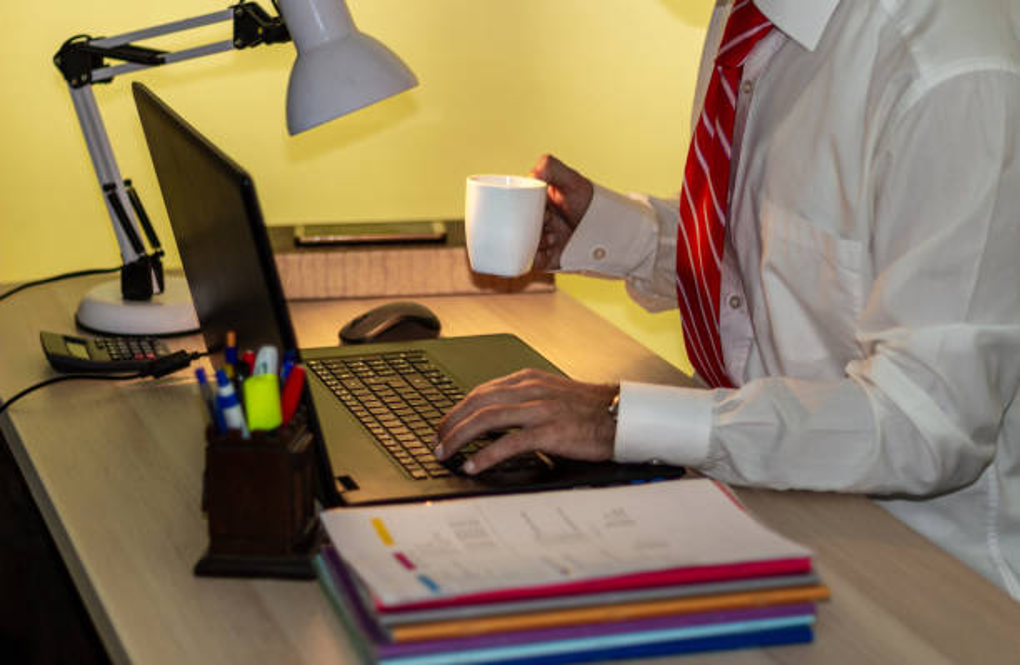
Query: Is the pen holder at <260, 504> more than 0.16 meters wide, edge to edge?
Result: No.
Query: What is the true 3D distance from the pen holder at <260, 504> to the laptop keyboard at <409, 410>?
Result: 0.26 meters.
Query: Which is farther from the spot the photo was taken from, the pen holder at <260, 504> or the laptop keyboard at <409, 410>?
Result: The laptop keyboard.
